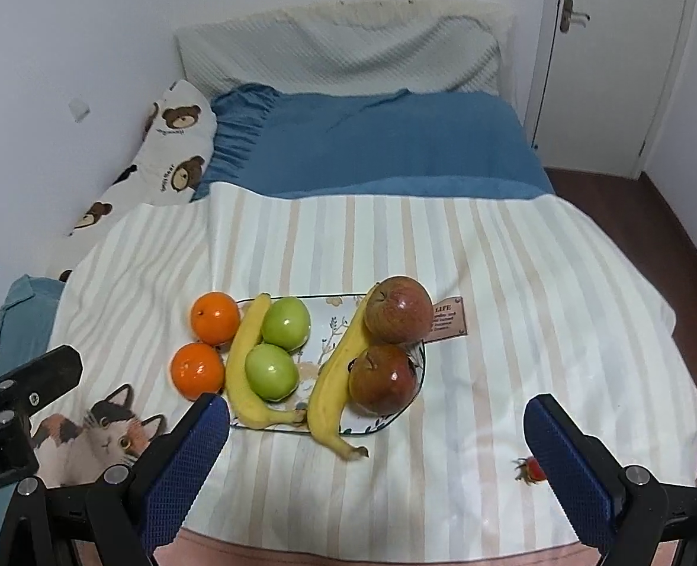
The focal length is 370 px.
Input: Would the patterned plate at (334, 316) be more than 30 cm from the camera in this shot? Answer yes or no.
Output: yes
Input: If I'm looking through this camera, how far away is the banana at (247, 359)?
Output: 37.4 cm, roughly.
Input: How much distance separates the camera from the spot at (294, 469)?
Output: Around 33.3 cm.
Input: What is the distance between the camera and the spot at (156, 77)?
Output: I'd estimate 132.2 cm.
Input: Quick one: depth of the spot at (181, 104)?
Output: Around 128.0 cm.
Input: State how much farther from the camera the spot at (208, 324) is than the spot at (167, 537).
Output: The spot at (208, 324) is 33.5 cm farther back.
